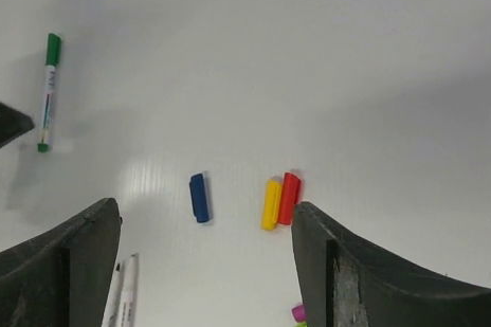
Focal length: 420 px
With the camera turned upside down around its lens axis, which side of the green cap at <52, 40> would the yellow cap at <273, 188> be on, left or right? Left
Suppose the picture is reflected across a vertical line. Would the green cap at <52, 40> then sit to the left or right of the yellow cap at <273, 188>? Right
